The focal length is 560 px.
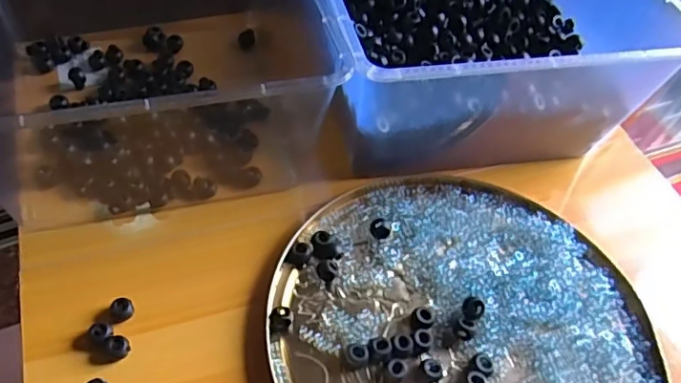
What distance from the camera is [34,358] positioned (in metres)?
0.381

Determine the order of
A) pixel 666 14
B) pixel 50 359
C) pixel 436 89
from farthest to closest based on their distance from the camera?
pixel 666 14
pixel 436 89
pixel 50 359

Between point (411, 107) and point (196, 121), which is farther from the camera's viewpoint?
point (196, 121)

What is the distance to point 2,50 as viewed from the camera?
0.532 metres

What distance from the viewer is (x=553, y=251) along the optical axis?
485 mm

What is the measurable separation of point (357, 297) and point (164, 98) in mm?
273

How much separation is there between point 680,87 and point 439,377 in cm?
82.1

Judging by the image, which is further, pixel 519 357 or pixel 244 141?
pixel 244 141

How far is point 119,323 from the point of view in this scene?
1.333 ft

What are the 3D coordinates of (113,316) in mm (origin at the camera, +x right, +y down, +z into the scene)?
(-171, 94, 404)

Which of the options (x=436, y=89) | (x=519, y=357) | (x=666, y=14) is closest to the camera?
(x=519, y=357)

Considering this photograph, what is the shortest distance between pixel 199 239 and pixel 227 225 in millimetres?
27

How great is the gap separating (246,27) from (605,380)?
0.502m

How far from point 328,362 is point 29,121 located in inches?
14.20

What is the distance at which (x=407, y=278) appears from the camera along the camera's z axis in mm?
464

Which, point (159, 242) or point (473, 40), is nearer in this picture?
point (159, 242)

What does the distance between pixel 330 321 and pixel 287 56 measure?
0.326 m

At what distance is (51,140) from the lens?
1.635 feet

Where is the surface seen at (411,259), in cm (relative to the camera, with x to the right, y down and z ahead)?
(5.8, 5.7, 47.4)

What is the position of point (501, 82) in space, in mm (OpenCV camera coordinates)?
(130, -88, 476)

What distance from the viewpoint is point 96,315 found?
40.8 centimetres

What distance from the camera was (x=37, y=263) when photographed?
0.422m

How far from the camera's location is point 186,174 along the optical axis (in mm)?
493
